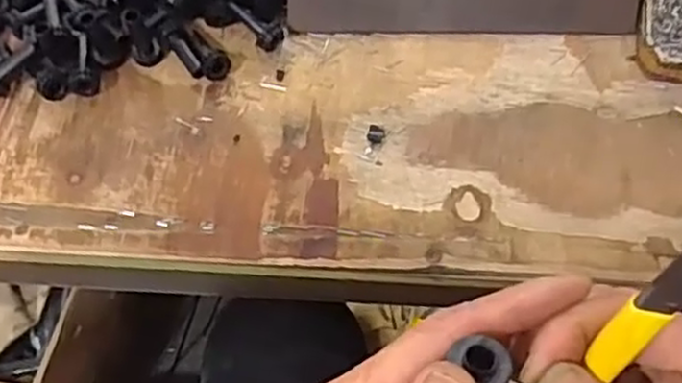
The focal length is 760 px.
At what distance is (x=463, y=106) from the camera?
0.461 metres

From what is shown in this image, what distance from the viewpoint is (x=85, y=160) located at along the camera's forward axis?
454 millimetres

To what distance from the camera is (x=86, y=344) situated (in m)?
0.998

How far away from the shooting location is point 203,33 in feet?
1.615

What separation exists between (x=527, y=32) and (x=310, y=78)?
13.9 cm

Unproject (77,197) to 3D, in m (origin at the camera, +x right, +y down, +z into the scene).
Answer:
(-0.149, 0.004, 0.442)

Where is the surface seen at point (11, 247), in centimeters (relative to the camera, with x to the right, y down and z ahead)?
(-18.4, 3.2, 43.4)

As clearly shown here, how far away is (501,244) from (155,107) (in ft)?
0.732

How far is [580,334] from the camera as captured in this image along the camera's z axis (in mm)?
224

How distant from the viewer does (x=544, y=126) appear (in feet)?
1.486

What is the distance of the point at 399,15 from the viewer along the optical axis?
49.0 cm

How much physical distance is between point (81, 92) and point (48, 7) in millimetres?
62

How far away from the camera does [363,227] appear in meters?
0.424

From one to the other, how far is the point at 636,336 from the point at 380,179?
24.0 centimetres

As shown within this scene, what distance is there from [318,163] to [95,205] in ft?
0.421

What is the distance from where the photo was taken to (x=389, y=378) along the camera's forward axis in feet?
0.745

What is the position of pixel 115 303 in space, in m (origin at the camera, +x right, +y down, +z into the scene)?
(-0.311, 0.158, 1.062)
